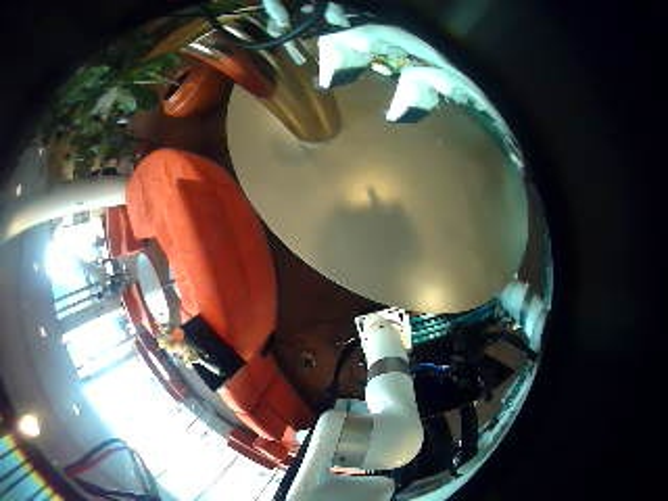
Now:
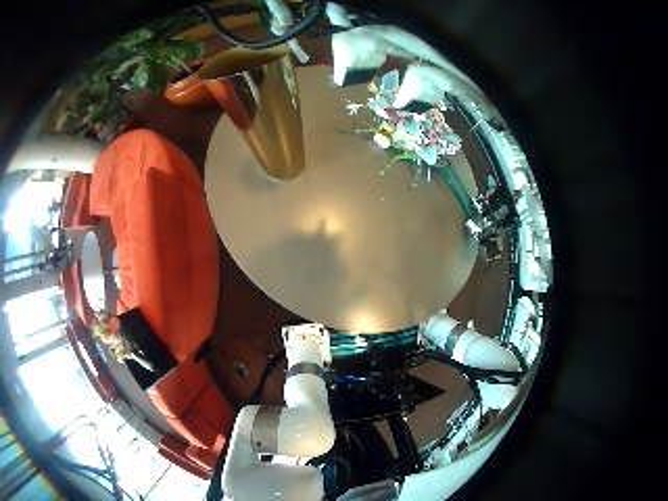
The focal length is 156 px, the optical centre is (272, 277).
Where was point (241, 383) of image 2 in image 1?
[308, 372]
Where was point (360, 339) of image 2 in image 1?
[441, 320]
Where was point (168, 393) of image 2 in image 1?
[236, 391]
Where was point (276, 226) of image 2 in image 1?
[327, 199]
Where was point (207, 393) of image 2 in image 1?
[275, 386]
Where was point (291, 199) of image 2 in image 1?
[336, 163]
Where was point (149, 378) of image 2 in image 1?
[217, 381]
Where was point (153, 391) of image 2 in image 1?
[222, 390]
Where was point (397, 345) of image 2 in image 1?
[477, 322]
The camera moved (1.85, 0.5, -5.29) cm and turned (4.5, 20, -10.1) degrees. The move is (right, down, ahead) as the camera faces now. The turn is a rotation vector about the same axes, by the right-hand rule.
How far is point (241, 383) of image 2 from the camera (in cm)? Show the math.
In image 1: (308, 372)
Lens distortion: too large to triangulate
Depth ≈ 133.7 cm
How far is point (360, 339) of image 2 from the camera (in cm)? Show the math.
In image 1: (441, 320)
Lens distortion: too large to triangulate
Depth ≈ 42.8 cm
